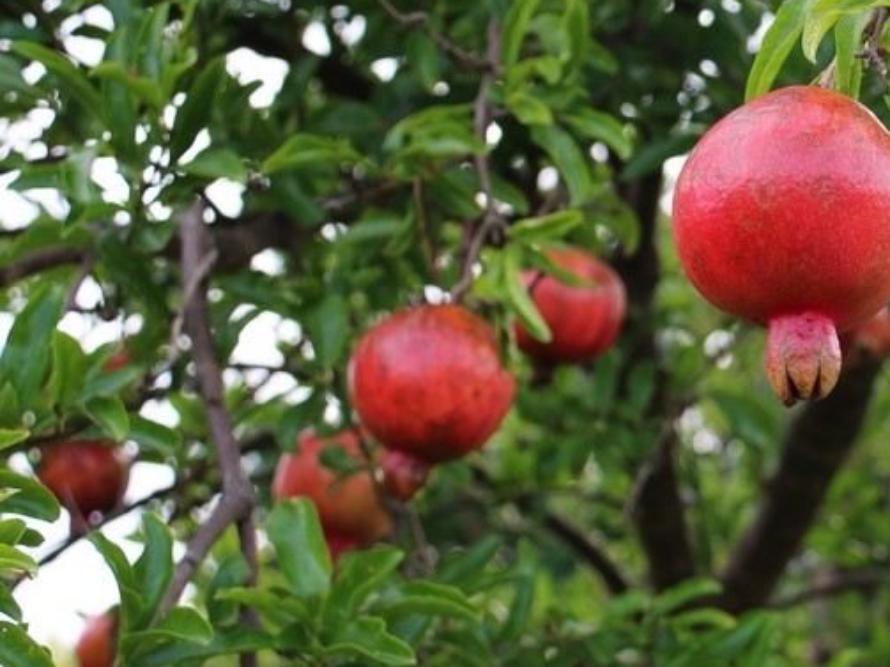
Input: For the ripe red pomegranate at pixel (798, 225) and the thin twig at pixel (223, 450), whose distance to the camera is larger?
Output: thin twig
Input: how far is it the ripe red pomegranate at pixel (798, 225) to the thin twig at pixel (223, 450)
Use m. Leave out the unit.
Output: 0.367
